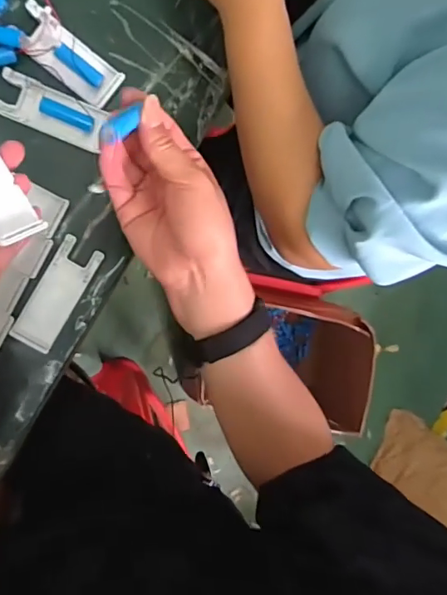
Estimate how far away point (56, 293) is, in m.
0.446
